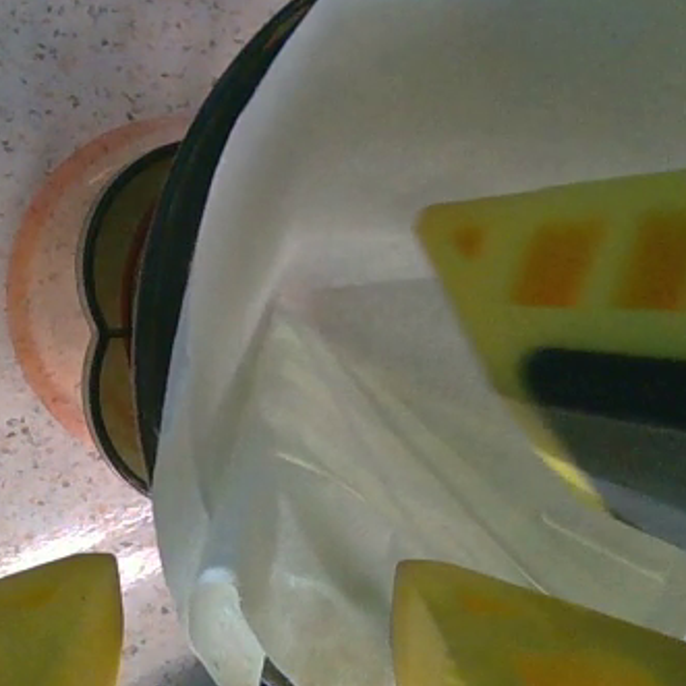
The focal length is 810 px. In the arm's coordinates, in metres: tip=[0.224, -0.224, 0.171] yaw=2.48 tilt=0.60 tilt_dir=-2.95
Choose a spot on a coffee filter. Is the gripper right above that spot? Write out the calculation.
Coffee filter: at (475, 77)
Going straight down, the gripper lands at: (227, 574)
Error right in the image ~ 0.023 m
Error up in the image ~ 0.060 m
Image right, in the arm's axes = (cos(yaw), sin(yaw)) = (cos(2.48), sin(2.48)) = (-0.789, 0.614)
Image up, in the arm's axes = (-sin(yaw), cos(yaw)) = (-0.614, -0.789)
Move = error right * image right + error up * image up = 0.023 * (-0.789, 0.614) + 0.060 * (-0.614, -0.789) = (-0.055, -0.033) m
New position = tip + move = (0.224, -0.224) + (-0.055, -0.033) = (0.169, -0.257) m
Length of the move = sqrt((-0.055)**2 + (-0.033)**2) = 0.064 m
Lined up (within 0.02 m)? 0.064 >= 0.02, so no
